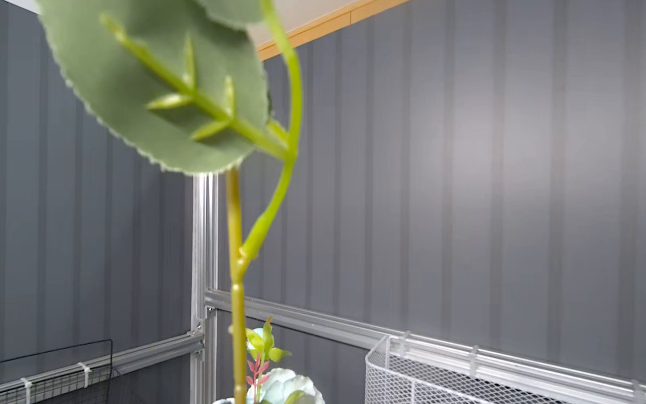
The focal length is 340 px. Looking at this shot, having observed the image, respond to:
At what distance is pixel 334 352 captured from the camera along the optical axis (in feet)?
2.001

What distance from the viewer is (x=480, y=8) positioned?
1.752ft

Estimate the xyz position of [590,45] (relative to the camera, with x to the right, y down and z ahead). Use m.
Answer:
(0.287, -0.160, 0.481)

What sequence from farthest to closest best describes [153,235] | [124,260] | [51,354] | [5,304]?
[153,235] > [124,260] > [51,354] > [5,304]

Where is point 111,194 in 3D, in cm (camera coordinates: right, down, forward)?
(-39.3, -1.5, 57.2)

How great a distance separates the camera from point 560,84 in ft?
1.608

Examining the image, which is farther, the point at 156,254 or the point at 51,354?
the point at 156,254

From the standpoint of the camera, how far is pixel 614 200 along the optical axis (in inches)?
18.20

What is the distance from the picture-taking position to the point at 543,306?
48.4 cm

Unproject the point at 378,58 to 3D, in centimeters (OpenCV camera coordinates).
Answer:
(7.8, -21.2, 59.9)

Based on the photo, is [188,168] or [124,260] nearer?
[188,168]

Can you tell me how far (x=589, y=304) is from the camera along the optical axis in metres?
0.465

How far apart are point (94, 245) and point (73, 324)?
133mm

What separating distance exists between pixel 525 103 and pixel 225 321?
2.060ft

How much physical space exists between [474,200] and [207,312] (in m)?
0.563

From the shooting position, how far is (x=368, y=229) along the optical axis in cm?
59.4

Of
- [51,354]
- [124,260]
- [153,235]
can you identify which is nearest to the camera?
[51,354]

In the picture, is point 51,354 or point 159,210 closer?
point 51,354

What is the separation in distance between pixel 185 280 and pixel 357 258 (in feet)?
1.263

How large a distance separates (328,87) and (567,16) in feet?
1.010

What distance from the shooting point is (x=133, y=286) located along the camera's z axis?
603 millimetres

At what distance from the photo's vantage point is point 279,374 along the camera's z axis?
311mm

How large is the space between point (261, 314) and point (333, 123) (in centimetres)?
36.9
